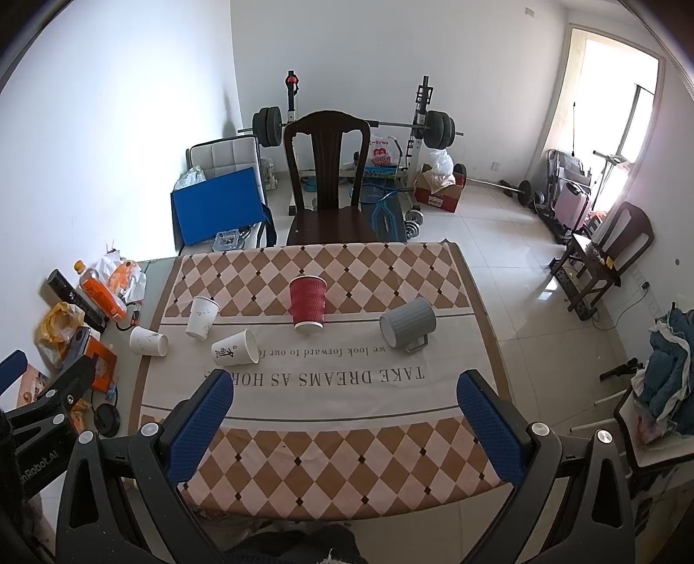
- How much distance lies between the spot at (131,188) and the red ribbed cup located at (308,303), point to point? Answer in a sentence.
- The 3D distance between the spot at (131,188) and the red ribbed cup located at (308,303) comes to 0.896 m.
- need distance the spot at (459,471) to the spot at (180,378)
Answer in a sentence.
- distance from the spot at (459,471) to the spot at (180,378) is roughly 0.654 m
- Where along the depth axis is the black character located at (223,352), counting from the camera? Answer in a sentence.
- In camera coordinates, the black character located at (223,352) has a depth of 0.517 m.
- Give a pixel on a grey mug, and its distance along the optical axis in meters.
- (407,323), 0.546 m
